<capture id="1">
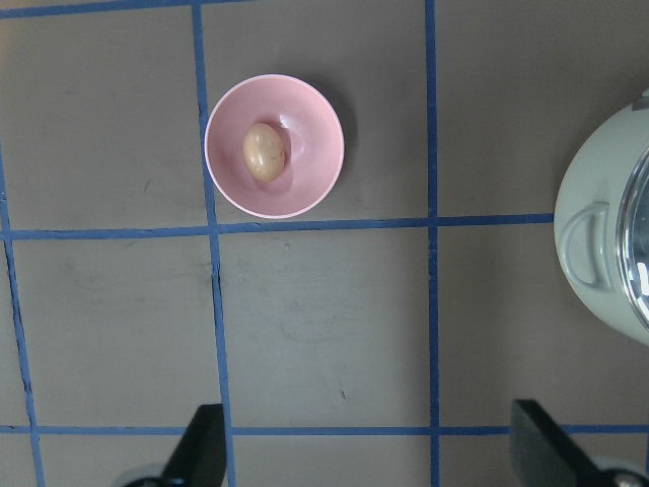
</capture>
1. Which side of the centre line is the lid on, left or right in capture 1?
right
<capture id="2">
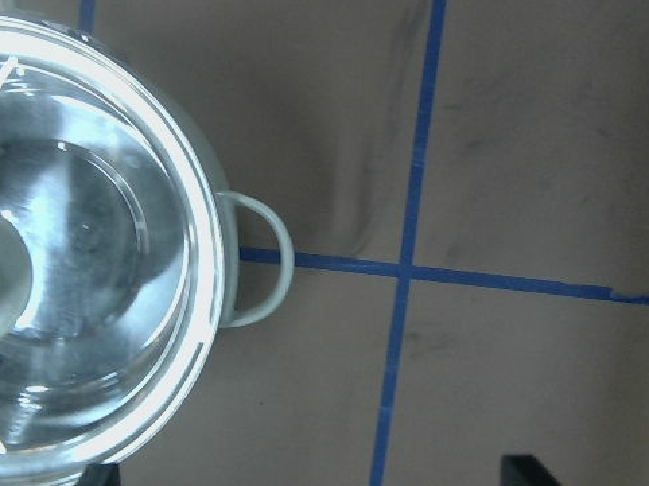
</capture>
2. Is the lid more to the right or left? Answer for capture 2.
left
